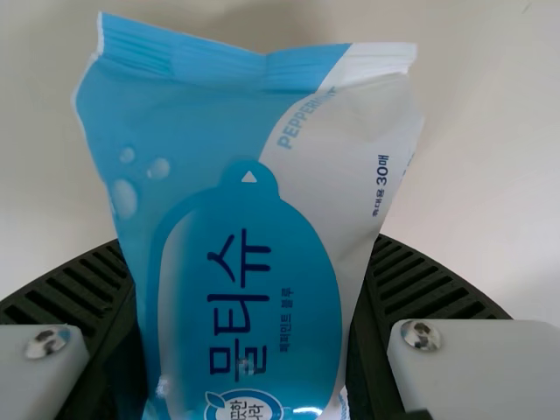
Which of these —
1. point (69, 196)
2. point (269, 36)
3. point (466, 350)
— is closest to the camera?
point (466, 350)

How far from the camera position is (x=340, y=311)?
0.270ft

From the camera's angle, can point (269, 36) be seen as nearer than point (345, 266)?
No

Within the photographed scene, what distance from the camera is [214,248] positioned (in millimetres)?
77

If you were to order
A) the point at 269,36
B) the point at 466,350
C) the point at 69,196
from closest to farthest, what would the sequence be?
the point at 466,350
the point at 269,36
the point at 69,196

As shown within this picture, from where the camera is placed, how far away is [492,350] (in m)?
0.061

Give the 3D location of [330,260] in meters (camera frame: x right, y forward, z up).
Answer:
(0.012, 0.080, -0.013)

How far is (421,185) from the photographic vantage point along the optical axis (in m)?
0.142

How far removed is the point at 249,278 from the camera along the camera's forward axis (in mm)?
78

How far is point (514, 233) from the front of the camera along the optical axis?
15.3cm

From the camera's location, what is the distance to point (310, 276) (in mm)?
80

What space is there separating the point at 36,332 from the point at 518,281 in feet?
0.628

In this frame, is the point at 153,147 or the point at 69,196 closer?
the point at 153,147

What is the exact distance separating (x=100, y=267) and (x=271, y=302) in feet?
0.158

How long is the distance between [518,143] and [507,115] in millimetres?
14

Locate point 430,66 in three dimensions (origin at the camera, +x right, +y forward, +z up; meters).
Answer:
(0.054, 0.122, 0.050)

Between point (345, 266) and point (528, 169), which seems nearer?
point (345, 266)

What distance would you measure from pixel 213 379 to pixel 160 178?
0.049 metres

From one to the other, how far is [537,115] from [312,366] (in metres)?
0.127

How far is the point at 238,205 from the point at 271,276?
1.8 cm

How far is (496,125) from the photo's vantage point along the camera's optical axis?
0.432 feet

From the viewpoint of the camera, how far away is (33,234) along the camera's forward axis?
5.73 inches

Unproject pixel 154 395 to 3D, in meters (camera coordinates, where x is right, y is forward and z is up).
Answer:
(-0.031, 0.083, -0.047)
